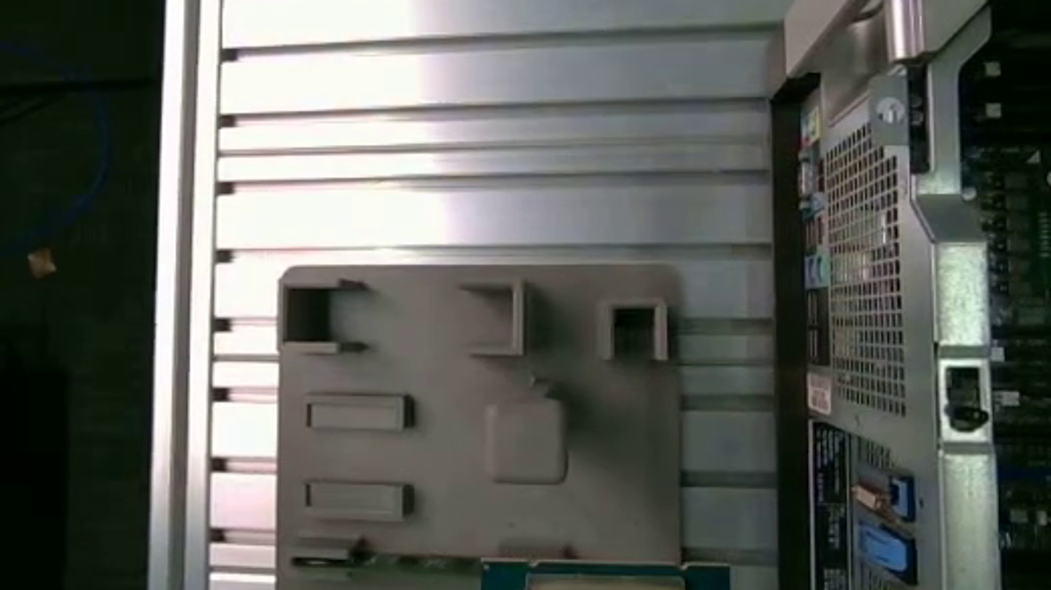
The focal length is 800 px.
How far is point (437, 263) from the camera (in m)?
0.444
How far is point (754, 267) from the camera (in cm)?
41.7
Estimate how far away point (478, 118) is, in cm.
44.5
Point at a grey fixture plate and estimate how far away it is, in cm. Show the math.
Pixel: (514, 360)
Edge pixels: (279, 457), (680, 457)
Span in the image = 680 - 279 = 401 px
Actual span ≈ 21.3 cm
Depth = focal length · actual span / span in the image = 800 · 21.3 / 401 = 42.5 cm
